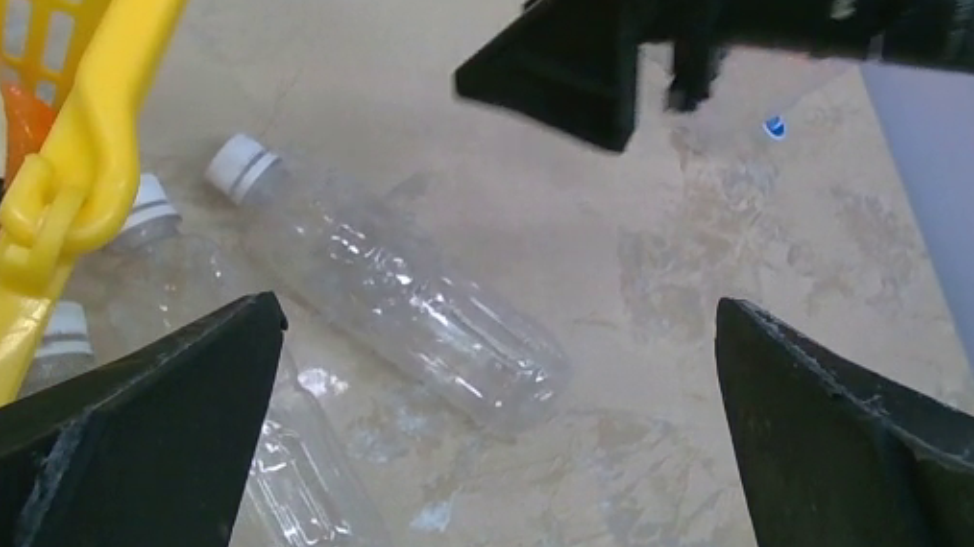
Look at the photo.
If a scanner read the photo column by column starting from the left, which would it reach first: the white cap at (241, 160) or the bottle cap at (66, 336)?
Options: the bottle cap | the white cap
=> the bottle cap
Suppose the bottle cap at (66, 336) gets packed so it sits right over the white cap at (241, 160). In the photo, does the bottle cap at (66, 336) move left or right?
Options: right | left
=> right
